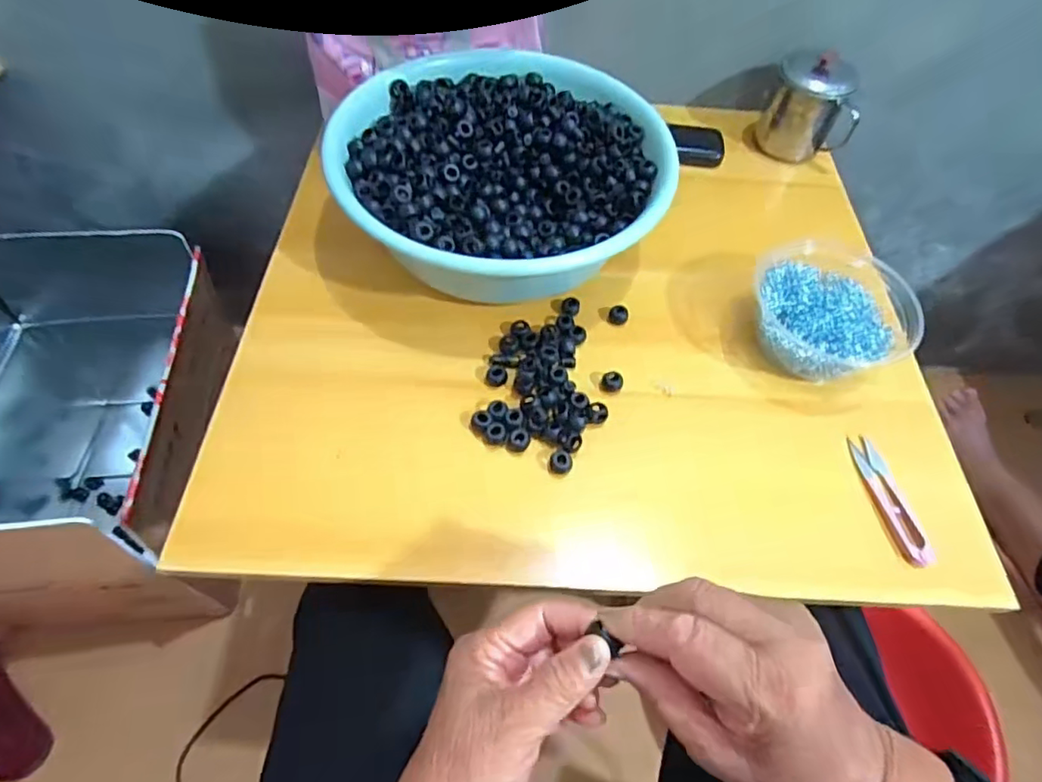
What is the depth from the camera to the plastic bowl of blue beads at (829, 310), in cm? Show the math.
Opposite edges: (755, 310), (923, 310)
Real size parallel to the image plane ≈ 14.5 cm
Size in the image = 923 − 755 = 168 px
Focal length ≈ 570 px
Depth = focal length × real size ÷ size in the image = 570 × 14.5 ÷ 168 = 49.2 cm
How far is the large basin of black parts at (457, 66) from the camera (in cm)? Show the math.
Opposite edges: (323, 174), (679, 174)
Real size parallel to the image plane ≈ 32.8 cm
Size in the image = 679 − 323 = 356 px
Depth = focal length × real size ÷ size in the image = 570 × 32.8 ÷ 356 = 52.5 cm
